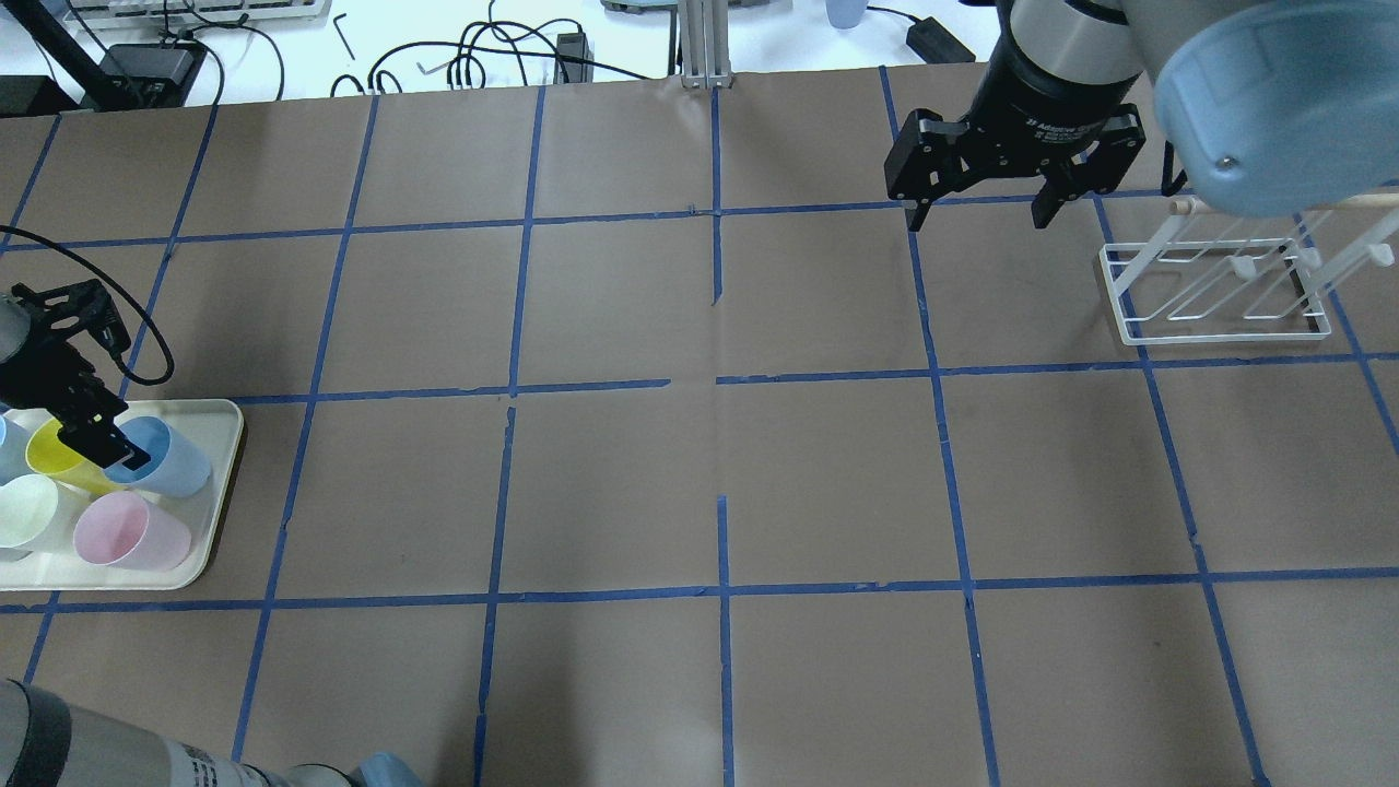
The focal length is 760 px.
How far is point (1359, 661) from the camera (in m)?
0.729
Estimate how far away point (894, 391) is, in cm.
86.6
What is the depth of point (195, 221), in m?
1.030
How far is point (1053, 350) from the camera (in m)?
0.873
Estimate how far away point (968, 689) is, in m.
0.736
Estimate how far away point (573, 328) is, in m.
0.925
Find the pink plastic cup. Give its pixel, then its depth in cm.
(121, 529), 80.4 cm
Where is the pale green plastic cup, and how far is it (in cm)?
(27, 502), 80.5 cm
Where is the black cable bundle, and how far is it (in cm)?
(472, 47), 118.8 cm
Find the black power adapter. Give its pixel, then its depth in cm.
(927, 37), 117.0 cm
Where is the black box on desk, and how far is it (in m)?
(134, 75), 1.221 m
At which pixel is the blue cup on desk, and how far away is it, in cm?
(841, 13), 119.5 cm
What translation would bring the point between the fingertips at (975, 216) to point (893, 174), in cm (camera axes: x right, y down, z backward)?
-7.2, -1.8, 4.8
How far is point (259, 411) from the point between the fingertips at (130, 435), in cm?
12.5
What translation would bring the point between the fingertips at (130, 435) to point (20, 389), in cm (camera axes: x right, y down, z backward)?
0.5, -4.8, 13.7
